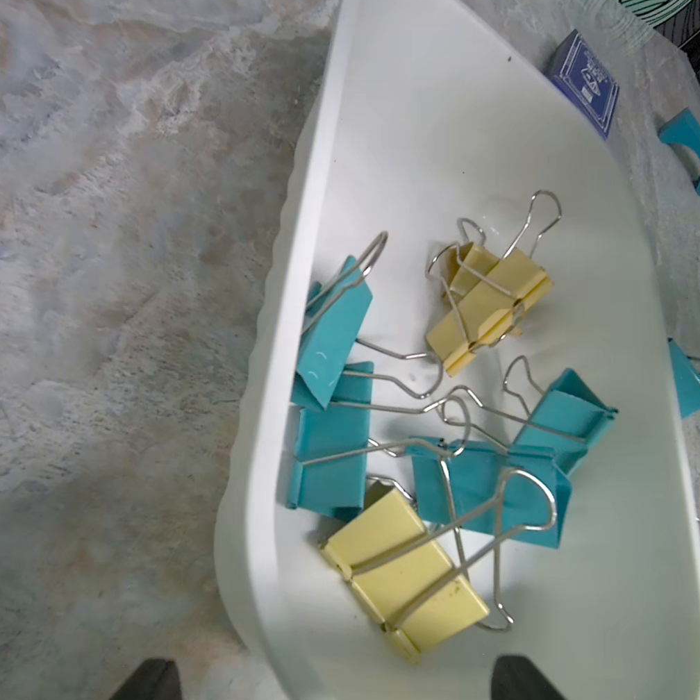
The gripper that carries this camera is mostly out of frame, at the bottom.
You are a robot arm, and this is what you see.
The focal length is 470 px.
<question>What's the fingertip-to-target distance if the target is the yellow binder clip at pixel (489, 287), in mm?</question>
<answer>163 mm</answer>
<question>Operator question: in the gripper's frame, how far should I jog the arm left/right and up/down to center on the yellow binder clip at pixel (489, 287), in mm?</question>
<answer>67 mm to the right, 43 mm up</answer>
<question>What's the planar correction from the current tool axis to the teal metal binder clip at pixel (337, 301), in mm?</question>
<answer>0 mm to the right, 48 mm up</answer>
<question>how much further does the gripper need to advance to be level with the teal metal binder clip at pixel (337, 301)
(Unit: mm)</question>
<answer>100 mm</answer>
